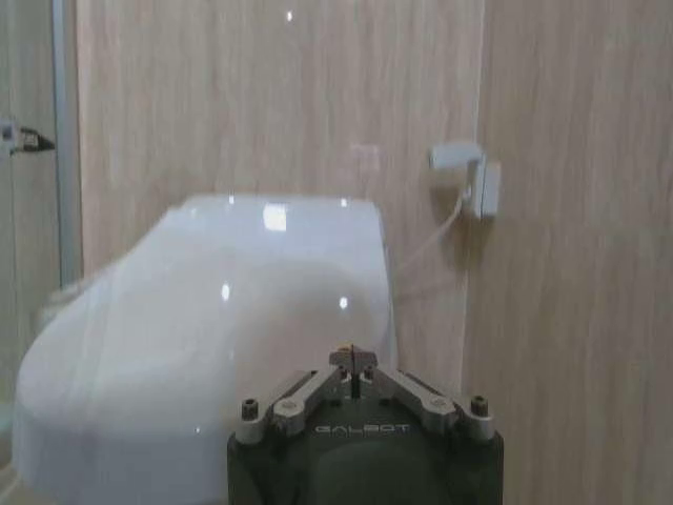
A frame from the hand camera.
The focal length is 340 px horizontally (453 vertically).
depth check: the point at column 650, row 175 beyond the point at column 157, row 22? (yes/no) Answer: no
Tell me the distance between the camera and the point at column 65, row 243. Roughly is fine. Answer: 34in
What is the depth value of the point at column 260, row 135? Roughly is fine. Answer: 35in
